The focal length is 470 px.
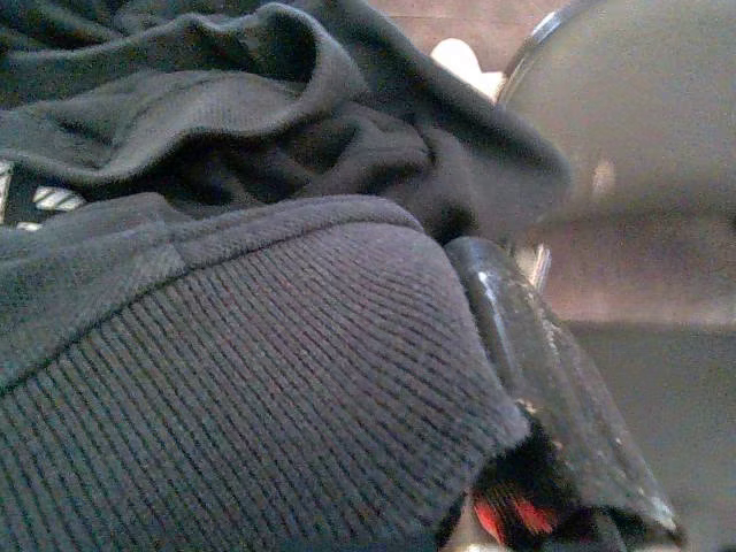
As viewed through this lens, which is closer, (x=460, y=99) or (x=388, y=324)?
(x=388, y=324)

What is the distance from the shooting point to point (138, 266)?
0.060 meters

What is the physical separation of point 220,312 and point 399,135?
0.066 meters

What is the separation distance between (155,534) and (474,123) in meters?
0.103

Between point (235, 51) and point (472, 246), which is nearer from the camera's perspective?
point (472, 246)

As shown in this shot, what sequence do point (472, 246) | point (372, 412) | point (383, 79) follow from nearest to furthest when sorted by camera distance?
point (372, 412) → point (472, 246) → point (383, 79)

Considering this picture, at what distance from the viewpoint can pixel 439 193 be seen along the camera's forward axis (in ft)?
0.316

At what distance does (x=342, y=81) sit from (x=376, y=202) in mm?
52

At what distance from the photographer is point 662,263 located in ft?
1.912

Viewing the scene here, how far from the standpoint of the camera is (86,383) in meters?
0.055

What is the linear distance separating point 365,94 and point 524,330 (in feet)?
0.262

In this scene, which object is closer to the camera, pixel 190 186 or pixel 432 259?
pixel 432 259

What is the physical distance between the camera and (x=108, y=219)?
0.068m

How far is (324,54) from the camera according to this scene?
0.104m

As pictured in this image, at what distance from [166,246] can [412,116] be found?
0.250 feet

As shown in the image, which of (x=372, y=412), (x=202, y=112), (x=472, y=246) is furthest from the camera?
(x=202, y=112)

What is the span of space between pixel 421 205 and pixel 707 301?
640 millimetres

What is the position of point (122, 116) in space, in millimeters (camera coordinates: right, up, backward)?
(-58, 36, -108)

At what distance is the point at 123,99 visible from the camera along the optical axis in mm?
112

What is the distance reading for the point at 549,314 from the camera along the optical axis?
2.71 inches

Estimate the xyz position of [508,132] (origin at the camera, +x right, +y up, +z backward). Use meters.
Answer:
(0.034, 0.033, -0.112)

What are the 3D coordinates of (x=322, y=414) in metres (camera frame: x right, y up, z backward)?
(-0.005, -0.017, -0.054)

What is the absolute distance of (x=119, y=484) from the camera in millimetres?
52
